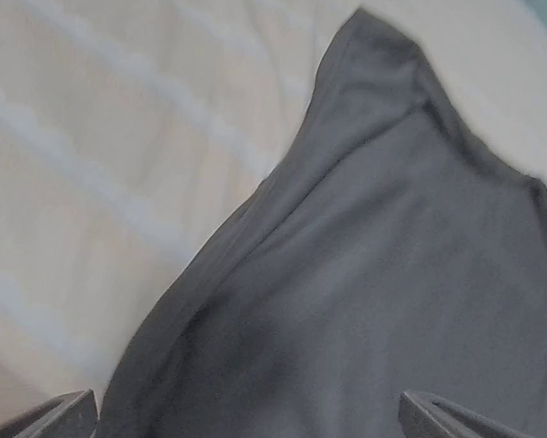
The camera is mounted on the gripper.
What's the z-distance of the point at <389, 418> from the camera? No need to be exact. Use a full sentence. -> Measured from the camera, the point at <389, 418> is 0.21 m away.
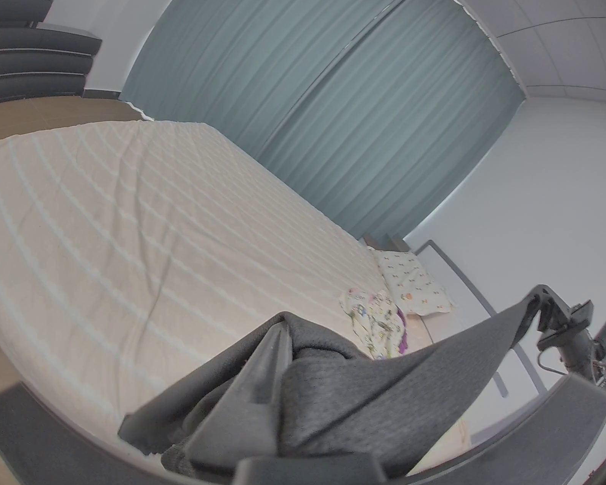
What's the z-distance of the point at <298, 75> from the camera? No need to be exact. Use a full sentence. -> Measured from the camera, the point at <298, 75> is 1.27 m away.
